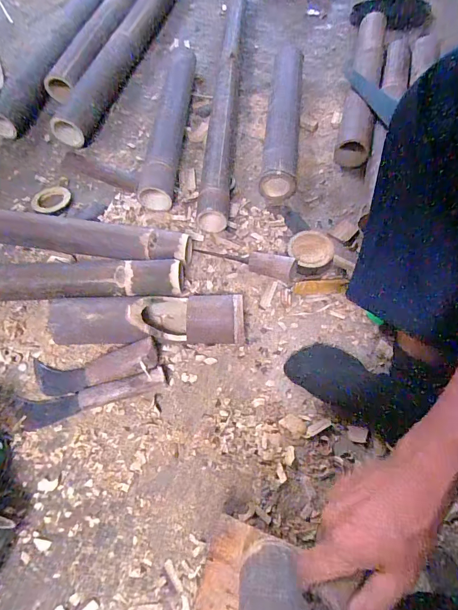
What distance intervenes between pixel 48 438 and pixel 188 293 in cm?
31.0

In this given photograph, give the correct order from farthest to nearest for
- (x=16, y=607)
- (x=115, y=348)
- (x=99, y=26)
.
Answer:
(x=99, y=26) → (x=115, y=348) → (x=16, y=607)

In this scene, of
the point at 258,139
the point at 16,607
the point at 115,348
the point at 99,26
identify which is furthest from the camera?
the point at 99,26

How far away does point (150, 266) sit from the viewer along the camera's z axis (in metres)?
0.605

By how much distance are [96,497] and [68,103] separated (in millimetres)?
817

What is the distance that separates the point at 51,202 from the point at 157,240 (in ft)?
0.899

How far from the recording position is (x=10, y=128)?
79.7 cm

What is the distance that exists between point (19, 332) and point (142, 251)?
0.797 ft

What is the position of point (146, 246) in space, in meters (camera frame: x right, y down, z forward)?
(-0.142, -0.101, 0.624)

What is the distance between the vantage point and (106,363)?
1.859 ft

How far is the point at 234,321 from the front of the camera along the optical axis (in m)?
0.577

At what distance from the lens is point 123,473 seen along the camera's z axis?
1.693ft

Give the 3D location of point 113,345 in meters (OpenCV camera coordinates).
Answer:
(-0.191, 0.066, 0.601)

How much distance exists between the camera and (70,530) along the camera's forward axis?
484 millimetres

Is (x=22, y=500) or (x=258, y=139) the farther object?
(x=258, y=139)

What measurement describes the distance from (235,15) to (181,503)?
1.192 m

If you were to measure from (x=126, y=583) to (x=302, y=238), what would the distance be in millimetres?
587

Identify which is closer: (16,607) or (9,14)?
(16,607)

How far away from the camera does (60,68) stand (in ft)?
3.650

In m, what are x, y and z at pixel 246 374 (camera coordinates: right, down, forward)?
(0.028, 0.114, 0.592)

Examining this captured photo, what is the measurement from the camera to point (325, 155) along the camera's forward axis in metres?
0.834

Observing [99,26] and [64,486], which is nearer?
[64,486]

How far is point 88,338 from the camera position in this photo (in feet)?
1.915
